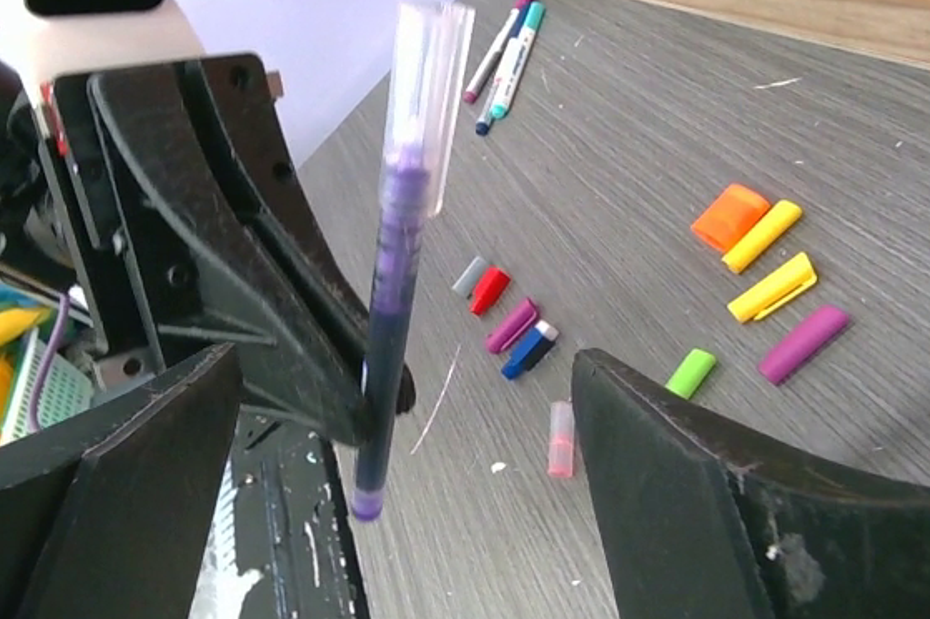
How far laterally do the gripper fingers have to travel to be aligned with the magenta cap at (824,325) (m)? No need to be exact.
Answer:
Right: 0.18 m
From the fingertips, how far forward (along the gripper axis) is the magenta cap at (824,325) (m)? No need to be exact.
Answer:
About 0.08 m
